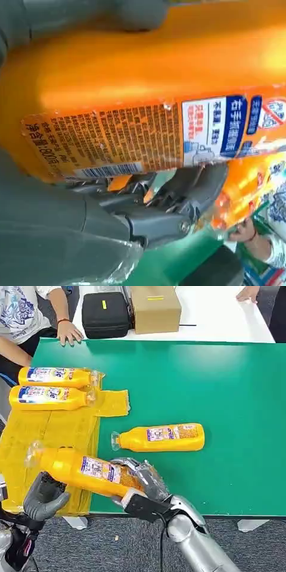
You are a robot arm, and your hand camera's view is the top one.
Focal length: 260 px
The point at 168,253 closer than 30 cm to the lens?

no

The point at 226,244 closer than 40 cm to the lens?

no

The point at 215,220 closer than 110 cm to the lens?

yes

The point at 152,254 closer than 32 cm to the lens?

no

